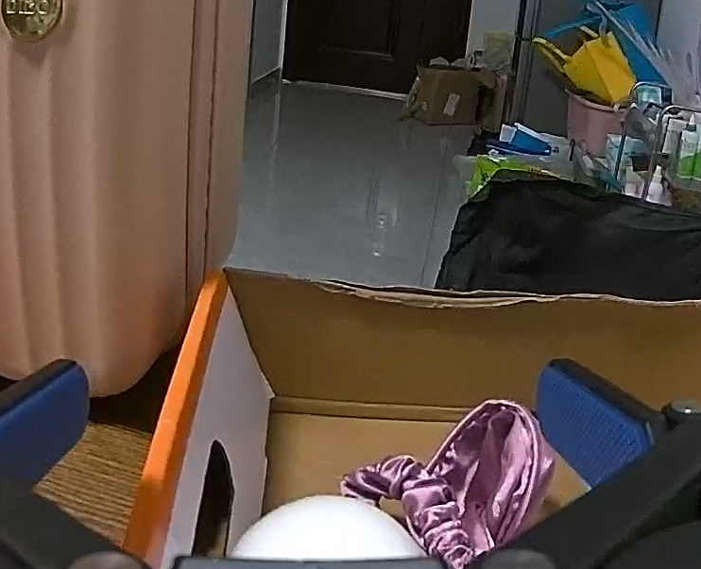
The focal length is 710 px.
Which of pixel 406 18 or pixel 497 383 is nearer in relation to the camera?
pixel 497 383

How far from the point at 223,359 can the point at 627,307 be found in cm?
17.9

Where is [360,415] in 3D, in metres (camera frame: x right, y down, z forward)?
(0.005, 0.060, 0.320)

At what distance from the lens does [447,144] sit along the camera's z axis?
3.596m

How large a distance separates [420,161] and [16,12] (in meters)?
3.183

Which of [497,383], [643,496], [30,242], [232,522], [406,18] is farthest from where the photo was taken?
[406,18]

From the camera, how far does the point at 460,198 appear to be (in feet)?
9.537

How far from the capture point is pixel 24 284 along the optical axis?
26.0 centimetres

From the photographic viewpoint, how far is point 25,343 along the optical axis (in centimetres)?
27.3

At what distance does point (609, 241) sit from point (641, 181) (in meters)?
0.950

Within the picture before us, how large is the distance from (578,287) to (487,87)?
3.030 metres

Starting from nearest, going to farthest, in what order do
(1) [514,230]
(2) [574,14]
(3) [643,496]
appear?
(3) [643,496]
(1) [514,230]
(2) [574,14]

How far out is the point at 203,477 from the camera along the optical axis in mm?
206

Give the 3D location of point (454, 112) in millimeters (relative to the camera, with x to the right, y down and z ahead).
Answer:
(594, -959, 3876)

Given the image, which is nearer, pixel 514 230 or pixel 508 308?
pixel 508 308

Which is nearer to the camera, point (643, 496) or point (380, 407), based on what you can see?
point (643, 496)

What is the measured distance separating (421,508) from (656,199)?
170.4 centimetres

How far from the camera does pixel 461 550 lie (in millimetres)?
205

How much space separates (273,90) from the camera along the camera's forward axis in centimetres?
425.1

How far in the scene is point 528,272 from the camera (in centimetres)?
103.0

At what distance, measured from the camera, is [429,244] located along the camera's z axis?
2.491m

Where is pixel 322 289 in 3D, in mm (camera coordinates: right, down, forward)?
(-11, 2, 292)

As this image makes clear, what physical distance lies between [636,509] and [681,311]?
0.263 metres
